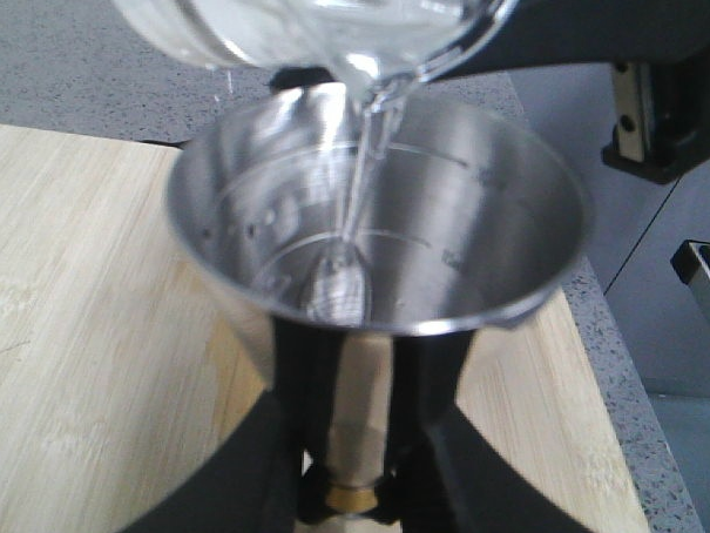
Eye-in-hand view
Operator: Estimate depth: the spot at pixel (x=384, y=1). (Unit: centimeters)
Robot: about 7.8cm
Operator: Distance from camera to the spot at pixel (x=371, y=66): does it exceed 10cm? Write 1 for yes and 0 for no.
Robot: 0
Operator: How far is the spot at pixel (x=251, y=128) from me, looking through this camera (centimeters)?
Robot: about 10.8cm
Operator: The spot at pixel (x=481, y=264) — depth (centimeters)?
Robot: about 12.4cm
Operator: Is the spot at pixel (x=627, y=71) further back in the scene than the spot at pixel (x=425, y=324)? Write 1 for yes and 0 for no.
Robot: 1
